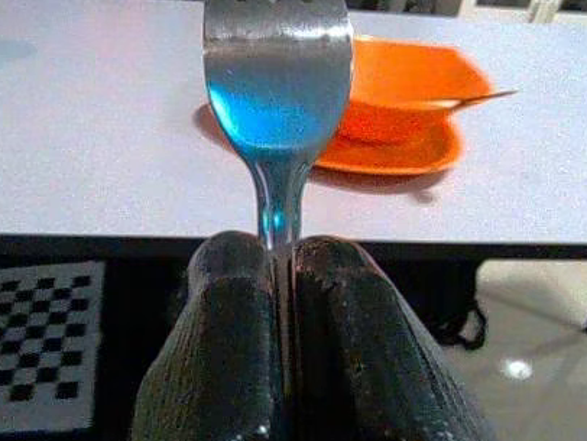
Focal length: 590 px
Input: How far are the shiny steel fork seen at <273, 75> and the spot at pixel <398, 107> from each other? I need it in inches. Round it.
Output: I'd say 13 in.
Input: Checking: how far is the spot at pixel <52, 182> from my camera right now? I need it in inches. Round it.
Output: Maybe 15 in.
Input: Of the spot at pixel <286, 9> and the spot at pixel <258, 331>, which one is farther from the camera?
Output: That's the spot at pixel <286, 9>.
